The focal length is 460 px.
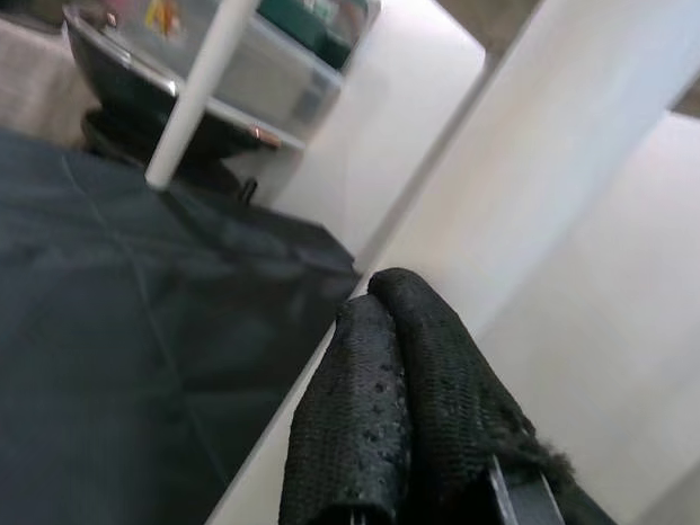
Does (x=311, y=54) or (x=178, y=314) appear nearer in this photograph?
(x=178, y=314)

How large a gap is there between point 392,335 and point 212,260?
0.442 meters

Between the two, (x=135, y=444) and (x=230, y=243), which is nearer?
(x=135, y=444)

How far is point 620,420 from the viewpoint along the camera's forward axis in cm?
55.6

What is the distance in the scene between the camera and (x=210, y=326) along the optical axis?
387 millimetres

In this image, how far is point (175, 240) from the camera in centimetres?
47.7

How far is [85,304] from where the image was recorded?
318 millimetres

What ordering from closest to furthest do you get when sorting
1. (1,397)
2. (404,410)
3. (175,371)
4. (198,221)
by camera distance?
1. (404,410)
2. (1,397)
3. (175,371)
4. (198,221)

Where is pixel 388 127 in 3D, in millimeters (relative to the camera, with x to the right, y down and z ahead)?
(65, -228, 784)

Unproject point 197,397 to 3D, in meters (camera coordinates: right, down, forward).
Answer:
(-0.102, 0.091, 0.310)

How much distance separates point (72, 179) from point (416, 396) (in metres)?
0.488

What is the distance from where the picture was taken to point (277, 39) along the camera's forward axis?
2.313 ft

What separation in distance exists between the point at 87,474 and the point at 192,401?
84mm

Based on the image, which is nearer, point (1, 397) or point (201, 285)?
point (1, 397)

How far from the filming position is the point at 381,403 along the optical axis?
0.200 feet

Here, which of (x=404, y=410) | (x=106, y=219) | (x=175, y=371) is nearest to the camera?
(x=404, y=410)

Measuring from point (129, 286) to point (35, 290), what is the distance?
0.070 metres

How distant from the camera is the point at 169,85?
661 millimetres

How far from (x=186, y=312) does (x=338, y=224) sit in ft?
1.498

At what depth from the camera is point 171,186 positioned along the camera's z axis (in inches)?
23.48

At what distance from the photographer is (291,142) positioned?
821 millimetres

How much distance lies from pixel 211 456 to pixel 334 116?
685 millimetres

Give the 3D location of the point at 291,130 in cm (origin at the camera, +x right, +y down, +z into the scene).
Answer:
(-10.5, -23.9, 83.4)
